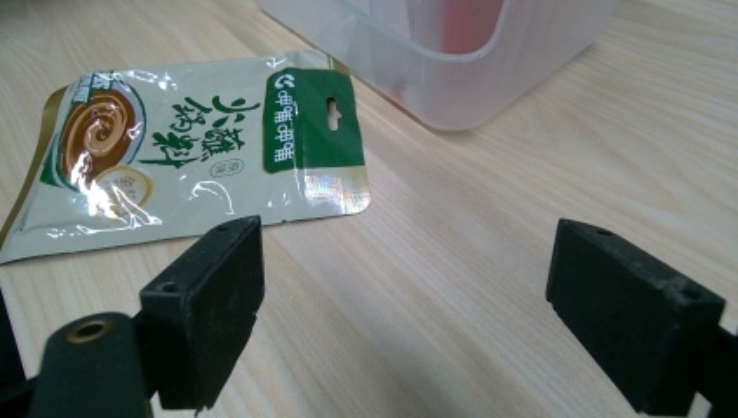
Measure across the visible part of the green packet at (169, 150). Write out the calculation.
Physical span ~ 17.7 cm
Edge pixels: (29, 170), (359, 123)
Apparent span = sqrt((359 - 29)**2 + (170 - 123)**2) = 333 px
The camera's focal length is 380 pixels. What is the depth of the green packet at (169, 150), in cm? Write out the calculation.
Depth = focal length * physical span / apparent span = 380 * 17.7 / 333 = 20.2 cm
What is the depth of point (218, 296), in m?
0.07
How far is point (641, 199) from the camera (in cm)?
16.2
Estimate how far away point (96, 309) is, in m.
0.16
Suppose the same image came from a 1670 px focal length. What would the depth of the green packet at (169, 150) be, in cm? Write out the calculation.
Depth = focal length * physical span / apparent span = 1670 * 17.7 / 333 = 88.8 cm
